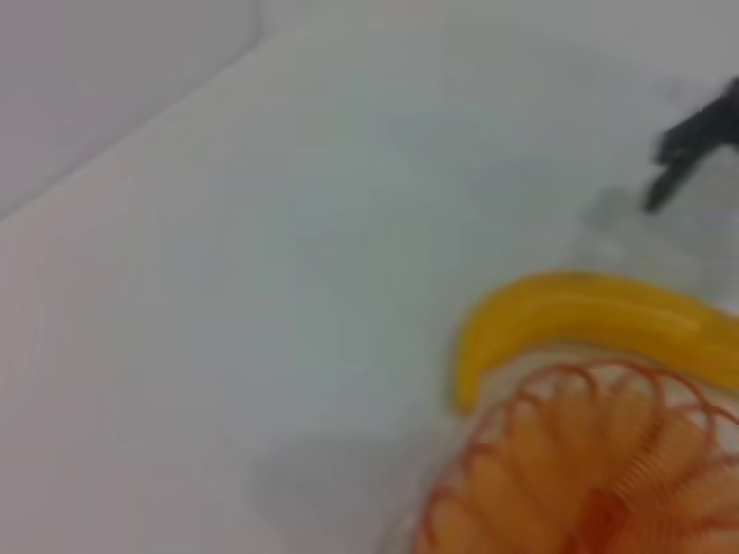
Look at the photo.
From where this photo was taken, how far away is the basket at 589,473? Answer in a sentence.
=> Seen from the camera, the basket at 589,473 lies at a depth of 366 mm.
Which one is closer up, the spot at pixel 385,225 or the banana at 589,317? Answer in a sentence.
=> In the comparison between the spot at pixel 385,225 and the banana at 589,317, the closer to the camera is the banana at 589,317.
How much distance separates the camera from the spot at pixel 677,488? Answer in a sentence.
=> Looking through the camera, the spot at pixel 677,488 is about 361 mm away.
